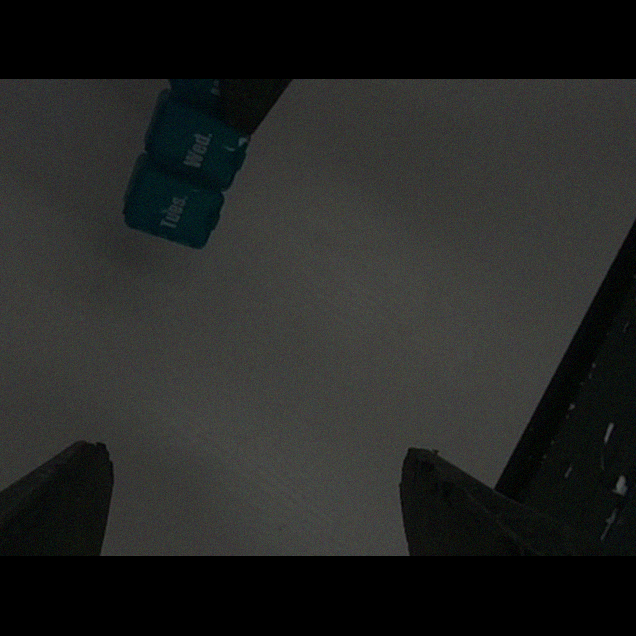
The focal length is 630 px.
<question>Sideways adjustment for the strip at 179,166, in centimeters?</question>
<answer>left: 3.2</answer>
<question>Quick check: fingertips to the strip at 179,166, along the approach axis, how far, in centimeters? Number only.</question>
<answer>15.4</answer>
